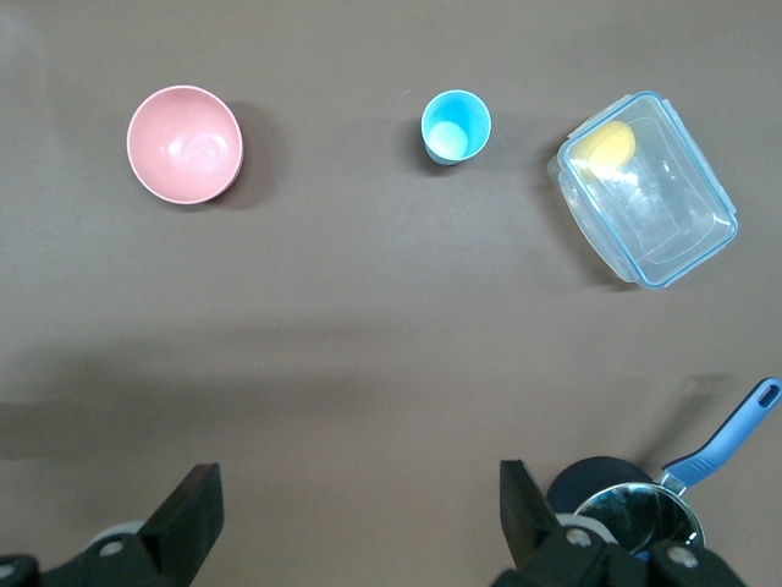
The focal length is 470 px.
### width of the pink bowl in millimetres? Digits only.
135

